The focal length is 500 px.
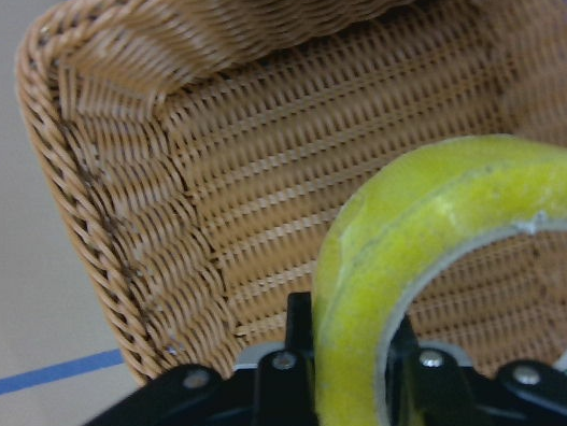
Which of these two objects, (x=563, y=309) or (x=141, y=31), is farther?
(x=563, y=309)

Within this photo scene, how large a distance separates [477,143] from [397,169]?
22 mm

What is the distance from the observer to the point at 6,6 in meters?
0.264

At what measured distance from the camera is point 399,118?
10.13 inches

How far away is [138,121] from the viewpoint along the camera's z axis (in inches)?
10.05

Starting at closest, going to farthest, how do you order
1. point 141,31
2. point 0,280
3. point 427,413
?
point 427,413 → point 141,31 → point 0,280

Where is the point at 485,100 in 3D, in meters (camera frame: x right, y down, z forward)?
(0.104, -0.058, 0.253)

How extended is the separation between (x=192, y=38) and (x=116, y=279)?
0.113 meters

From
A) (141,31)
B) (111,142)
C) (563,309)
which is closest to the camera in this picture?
(141,31)

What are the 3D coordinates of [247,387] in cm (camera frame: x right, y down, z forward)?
(-0.7, 3.6, 10.6)

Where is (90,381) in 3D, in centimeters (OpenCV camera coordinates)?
(-11.7, 10.2, 31.5)

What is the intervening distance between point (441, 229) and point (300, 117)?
0.162 metres

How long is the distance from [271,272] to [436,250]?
0.175 m

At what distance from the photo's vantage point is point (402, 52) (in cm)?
24.9

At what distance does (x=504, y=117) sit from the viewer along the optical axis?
9.98 inches

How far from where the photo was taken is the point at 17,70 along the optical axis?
0.206 m

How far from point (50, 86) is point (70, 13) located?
0.032 meters

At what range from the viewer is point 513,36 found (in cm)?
23.2

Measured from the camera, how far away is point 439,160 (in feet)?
0.403

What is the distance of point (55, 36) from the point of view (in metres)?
0.201

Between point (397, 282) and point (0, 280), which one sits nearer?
point (397, 282)

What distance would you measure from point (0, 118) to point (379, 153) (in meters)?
0.205

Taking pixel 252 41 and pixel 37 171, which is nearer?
pixel 252 41
